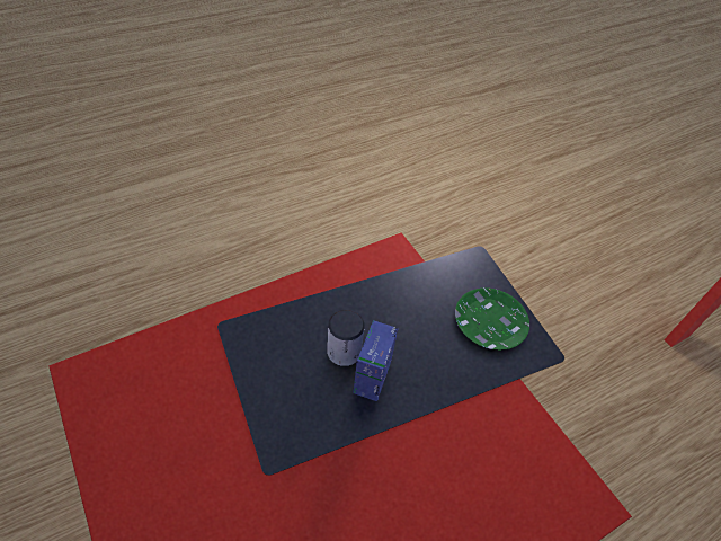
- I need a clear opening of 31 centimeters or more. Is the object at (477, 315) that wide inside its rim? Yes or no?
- no
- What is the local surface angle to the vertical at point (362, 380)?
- approximately 0°
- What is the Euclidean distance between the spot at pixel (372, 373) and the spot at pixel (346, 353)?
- approximately 10 centimeters
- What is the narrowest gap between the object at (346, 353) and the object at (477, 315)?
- approximately 23 centimeters
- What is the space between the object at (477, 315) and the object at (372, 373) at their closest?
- approximately 18 centimeters
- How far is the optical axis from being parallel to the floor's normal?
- approximately 40°
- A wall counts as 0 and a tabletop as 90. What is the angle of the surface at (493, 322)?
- approximately 90°
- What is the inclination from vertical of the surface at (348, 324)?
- approximately 90°
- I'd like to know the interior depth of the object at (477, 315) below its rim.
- approximately 1 centimeter
